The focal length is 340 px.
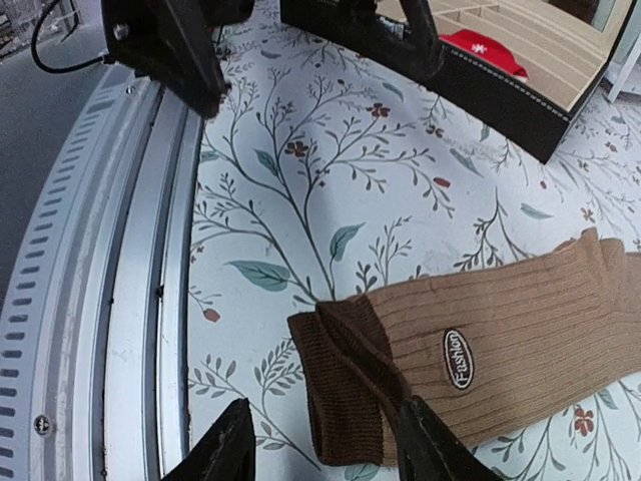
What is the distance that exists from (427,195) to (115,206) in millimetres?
194

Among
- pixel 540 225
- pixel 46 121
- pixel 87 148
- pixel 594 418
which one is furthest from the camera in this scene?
pixel 46 121

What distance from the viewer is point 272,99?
9.99 inches

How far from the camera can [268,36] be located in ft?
1.089

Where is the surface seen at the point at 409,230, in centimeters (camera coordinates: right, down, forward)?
(4.8, -0.4, 18.3)

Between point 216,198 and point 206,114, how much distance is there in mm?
110

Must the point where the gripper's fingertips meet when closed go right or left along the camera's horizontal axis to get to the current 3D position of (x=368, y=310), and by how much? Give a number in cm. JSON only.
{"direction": "right", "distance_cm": 1.9}

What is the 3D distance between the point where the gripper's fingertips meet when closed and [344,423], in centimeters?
3.2

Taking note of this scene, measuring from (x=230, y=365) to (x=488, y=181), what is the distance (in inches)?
7.50

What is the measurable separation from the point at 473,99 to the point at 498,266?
147 millimetres

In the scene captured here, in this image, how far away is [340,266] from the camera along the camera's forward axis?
17.0 cm

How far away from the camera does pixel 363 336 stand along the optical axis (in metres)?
0.136

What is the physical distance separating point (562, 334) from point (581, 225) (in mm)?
96

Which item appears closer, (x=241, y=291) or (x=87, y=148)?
(x=241, y=291)

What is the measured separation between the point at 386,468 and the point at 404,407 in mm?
53

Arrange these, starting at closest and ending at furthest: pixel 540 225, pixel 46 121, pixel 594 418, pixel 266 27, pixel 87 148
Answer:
pixel 594 418, pixel 540 225, pixel 87 148, pixel 46 121, pixel 266 27

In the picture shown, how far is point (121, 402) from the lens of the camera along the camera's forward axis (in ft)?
0.411

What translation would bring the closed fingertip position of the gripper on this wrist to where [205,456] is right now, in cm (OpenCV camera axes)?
(-2.7, -0.4, -3.2)

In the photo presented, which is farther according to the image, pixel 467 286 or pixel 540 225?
pixel 540 225

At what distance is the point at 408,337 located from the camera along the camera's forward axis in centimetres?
14.0

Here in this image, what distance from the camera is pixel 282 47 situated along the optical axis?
314 millimetres

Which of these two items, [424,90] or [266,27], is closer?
[424,90]

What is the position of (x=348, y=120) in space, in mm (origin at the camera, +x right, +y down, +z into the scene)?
(19, -86, 239)

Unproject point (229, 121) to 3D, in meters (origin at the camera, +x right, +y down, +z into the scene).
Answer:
(-0.068, -0.086, 0.237)

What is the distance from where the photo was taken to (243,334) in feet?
0.487

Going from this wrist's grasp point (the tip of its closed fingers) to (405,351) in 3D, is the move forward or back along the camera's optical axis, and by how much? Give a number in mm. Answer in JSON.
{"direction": "forward", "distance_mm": 43}

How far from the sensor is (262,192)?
0.644ft
